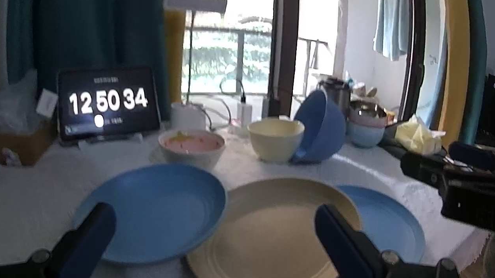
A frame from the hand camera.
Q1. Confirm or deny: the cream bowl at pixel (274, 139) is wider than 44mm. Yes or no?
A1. yes

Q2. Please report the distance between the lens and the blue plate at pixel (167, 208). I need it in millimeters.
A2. It's 318mm away.

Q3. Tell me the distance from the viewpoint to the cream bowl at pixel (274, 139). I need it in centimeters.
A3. 44.2cm or so.

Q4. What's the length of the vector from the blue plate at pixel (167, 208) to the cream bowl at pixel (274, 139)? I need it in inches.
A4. Roughly 9.3in in a straight line.

